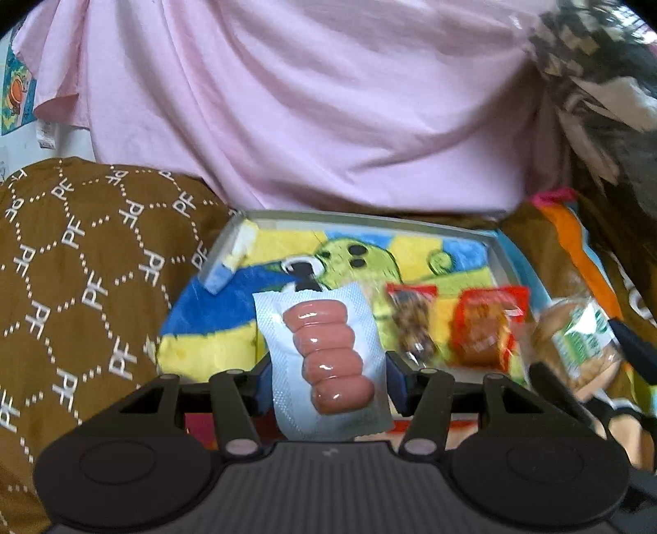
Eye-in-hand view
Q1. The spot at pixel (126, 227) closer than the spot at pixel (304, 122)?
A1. yes

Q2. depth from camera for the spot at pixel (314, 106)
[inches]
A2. about 14.3 inches

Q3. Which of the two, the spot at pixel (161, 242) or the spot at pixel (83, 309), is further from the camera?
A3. the spot at pixel (161, 242)

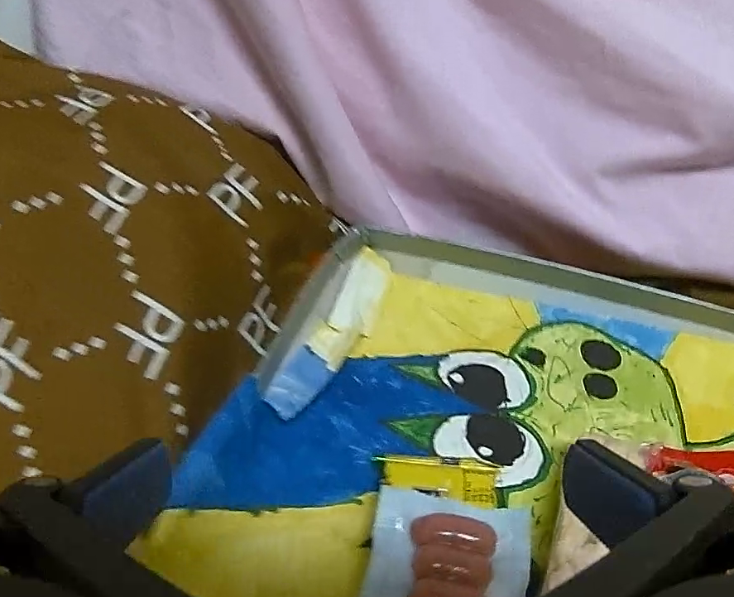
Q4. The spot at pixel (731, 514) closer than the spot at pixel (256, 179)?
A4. yes

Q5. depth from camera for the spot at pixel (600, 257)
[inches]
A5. about 14.7 inches

